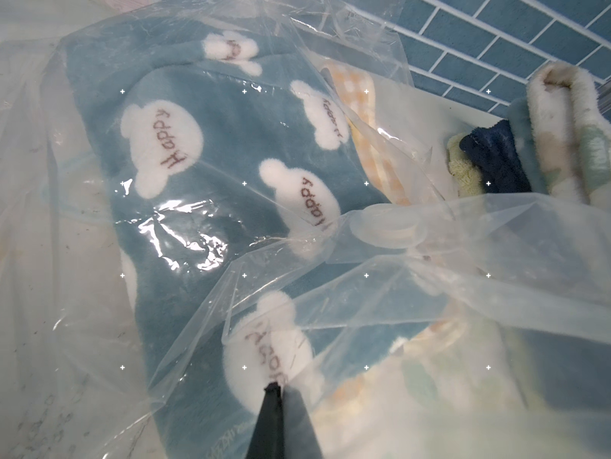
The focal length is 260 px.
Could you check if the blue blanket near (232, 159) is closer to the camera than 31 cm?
Yep.
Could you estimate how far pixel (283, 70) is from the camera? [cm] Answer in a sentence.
Along the camera's viewing axis, pixel (283, 70) is 21.1 cm out.
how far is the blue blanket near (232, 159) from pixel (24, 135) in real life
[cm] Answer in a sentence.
The distance separating pixel (24, 135) and the blue blanket near (232, 159) is roughly 18.1 cm.
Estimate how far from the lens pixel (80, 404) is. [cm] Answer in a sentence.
Pixel (80, 404) sits 14.4 cm from the camera.
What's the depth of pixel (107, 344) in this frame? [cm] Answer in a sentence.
The z-distance from the camera to pixel (107, 344) is 16.1 cm.
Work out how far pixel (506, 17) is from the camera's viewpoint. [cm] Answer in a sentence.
The range from the camera to pixel (506, 17) is 40.3 cm.
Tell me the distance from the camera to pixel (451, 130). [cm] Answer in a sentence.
Along the camera's viewing axis, pixel (451, 130) is 44.6 cm out.
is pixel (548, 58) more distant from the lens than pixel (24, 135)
Yep.
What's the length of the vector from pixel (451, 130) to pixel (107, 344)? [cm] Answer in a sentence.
A string stretched from pixel (451, 130) to pixel (107, 344) would measure 51.8 cm.
